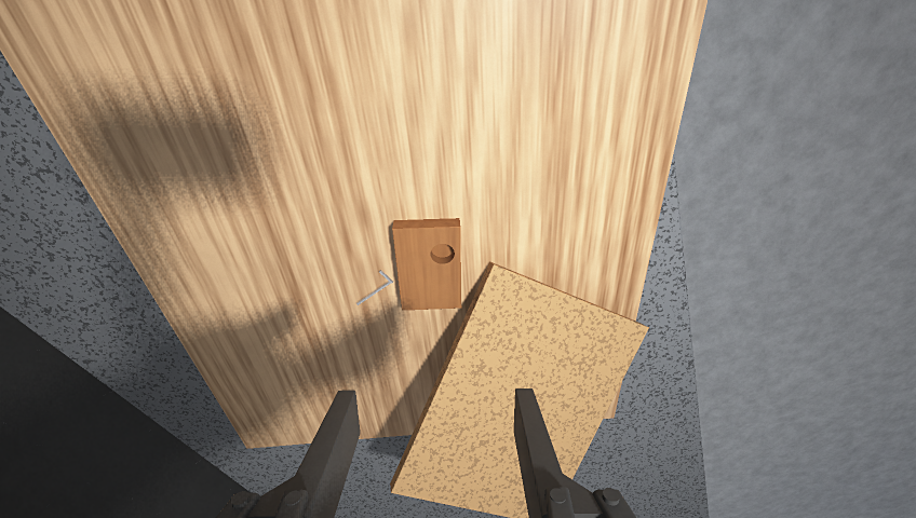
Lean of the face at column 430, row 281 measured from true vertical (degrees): 90
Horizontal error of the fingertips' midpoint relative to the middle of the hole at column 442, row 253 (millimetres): 37
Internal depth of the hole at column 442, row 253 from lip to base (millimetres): 10
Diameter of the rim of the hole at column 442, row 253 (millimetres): 20
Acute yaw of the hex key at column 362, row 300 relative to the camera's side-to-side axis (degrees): 37
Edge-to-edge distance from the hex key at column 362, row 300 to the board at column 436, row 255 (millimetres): 6
